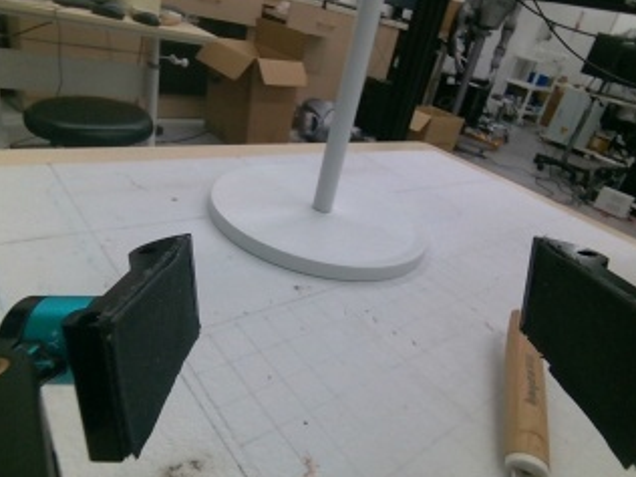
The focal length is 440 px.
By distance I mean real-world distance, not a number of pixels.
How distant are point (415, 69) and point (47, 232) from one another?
1437 millimetres

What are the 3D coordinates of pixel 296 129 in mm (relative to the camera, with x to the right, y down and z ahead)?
(-132, -681, 2741)

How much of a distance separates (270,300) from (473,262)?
0.709ft

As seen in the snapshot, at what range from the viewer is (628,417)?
0.07 m

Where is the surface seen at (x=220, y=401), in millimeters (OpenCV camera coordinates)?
(-49, 81, 217)

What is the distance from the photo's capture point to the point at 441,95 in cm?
364.0

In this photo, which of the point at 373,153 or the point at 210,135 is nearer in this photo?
the point at 373,153

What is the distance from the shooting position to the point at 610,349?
0.07 meters

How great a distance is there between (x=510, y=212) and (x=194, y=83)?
240.4 centimetres

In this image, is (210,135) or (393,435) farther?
(210,135)

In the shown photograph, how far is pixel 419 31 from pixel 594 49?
106.62 inches

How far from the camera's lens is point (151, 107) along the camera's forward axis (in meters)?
1.95

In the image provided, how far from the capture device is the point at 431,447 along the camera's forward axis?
8.66 inches

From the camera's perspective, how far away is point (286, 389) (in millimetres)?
233

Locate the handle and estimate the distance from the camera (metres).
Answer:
(528, 395), 0.237 metres

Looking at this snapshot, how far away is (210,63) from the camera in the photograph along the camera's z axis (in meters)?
2.34

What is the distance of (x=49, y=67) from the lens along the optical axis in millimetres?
1775

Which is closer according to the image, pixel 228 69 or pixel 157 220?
pixel 157 220
